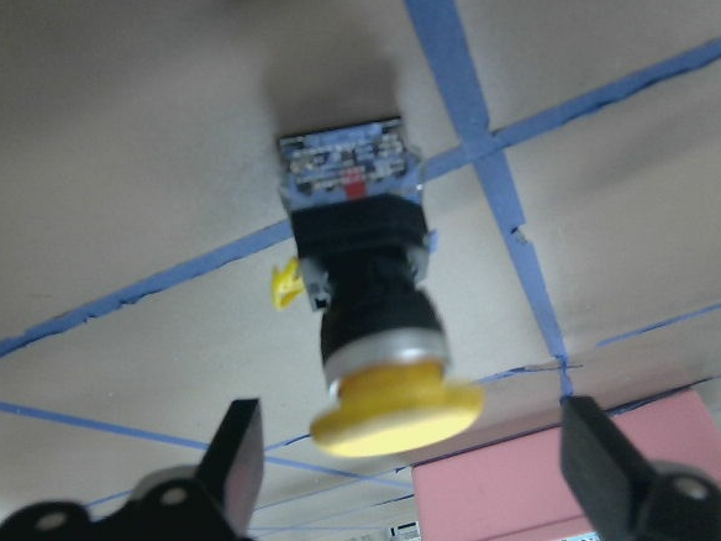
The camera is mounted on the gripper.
- Between the spot at (494, 324) and the spot at (266, 166), which is at greater depth?
- It's the spot at (494, 324).
- Range to the spot at (231, 537), in cm?
- That's 8.2 cm.
- What is the distance between the camera and the spot at (363, 135), in cm?
- It's roughly 14.9 cm from the lens.
- Distance of the spot at (553, 210) from the lens, in cm?
- 20.7 cm from the camera.
- Judging from the image, how far is the spot at (494, 324) from the spot at (363, 135), in cm?
- Roughly 17.4 cm.
- am i right that the spot at (493, 147) is further from camera than the spot at (340, 62)
Reply YES or NO.
- YES
